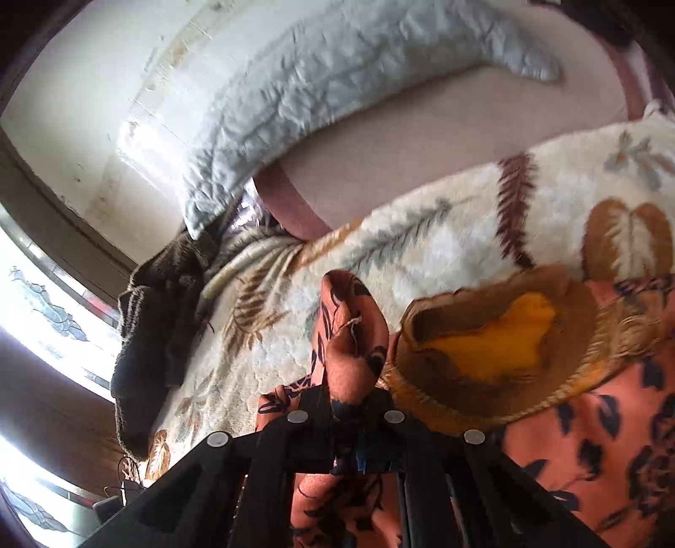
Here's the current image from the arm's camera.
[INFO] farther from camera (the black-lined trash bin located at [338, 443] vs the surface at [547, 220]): Black-lined trash bin not visible.
[INFO] dist the pink mattress located at [443, 139] to the surface at [395, 382]: 12.1 inches.
[INFO] camera-nearest of the surface at [468, 143] and the grey quilted pillow located at [320, 84]: The grey quilted pillow located at [320, 84].
